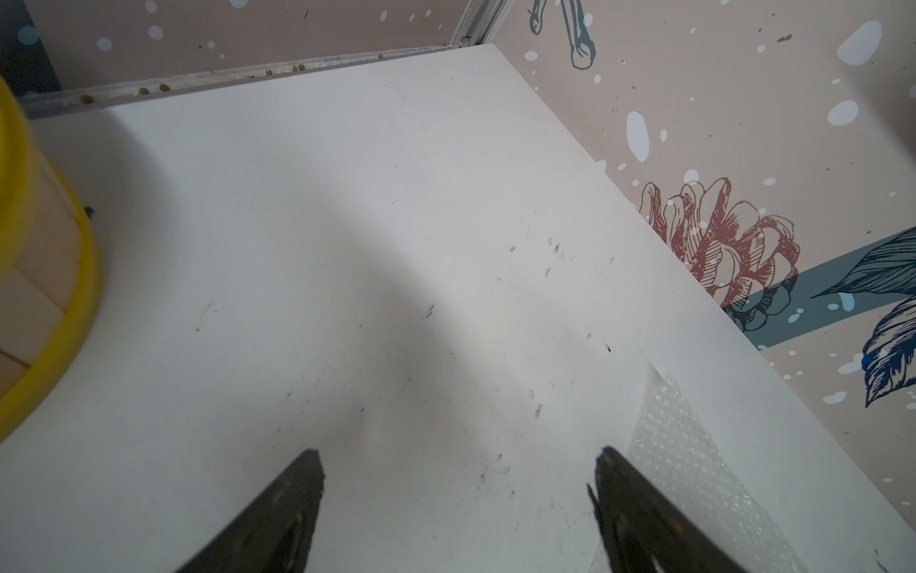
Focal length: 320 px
How far forward until the jaws are level with the bubble wrap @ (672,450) (m)?
approx. 0.120 metres
Could you work out how far sideways the hand needs to shift to line up with the bubble wrap (m)?
0.185 metres to the right
